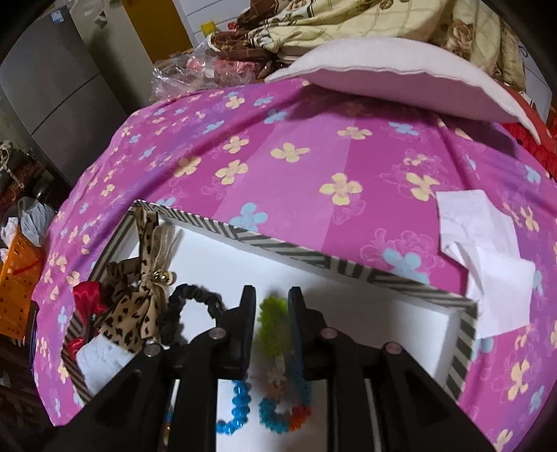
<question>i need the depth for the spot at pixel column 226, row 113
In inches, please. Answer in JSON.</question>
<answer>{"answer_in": 14.1}</answer>
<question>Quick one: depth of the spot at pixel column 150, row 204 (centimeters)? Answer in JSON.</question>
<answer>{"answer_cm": 20.0}</answer>
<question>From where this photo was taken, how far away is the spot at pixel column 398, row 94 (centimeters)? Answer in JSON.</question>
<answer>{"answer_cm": 20.4}</answer>
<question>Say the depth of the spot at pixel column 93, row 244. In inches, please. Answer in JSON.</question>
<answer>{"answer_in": 9.7}</answer>
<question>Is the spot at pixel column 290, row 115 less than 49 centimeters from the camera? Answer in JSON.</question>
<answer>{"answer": true}</answer>
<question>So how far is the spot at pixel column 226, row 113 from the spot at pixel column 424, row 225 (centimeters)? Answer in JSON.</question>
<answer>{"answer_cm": 37.8}</answer>
